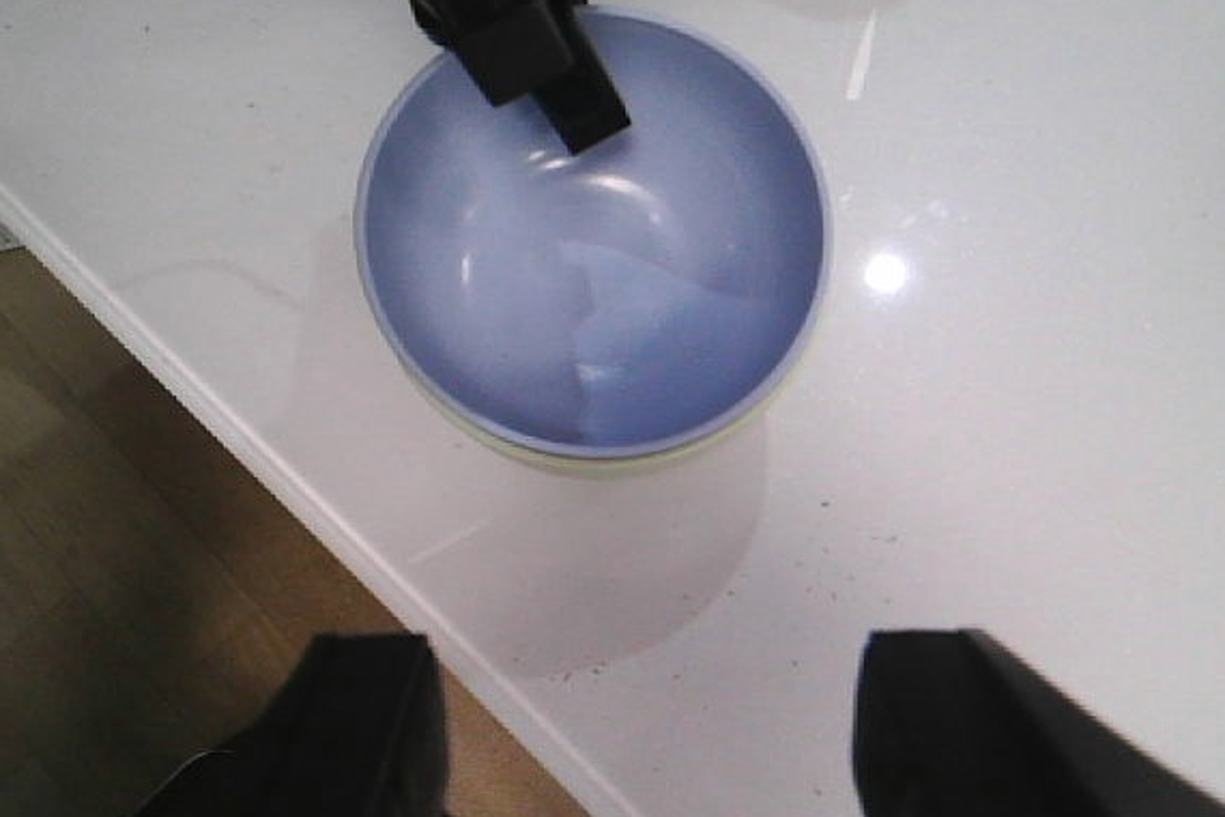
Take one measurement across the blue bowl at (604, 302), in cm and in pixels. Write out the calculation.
Actual span ≈ 13.4 cm
Edges: (374, 308), (816, 172)
Span in the image = √((816 - 374)² + (308 - 172)²) = 462 px
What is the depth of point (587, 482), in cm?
35.2
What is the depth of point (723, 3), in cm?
43.1
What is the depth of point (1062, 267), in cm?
37.9
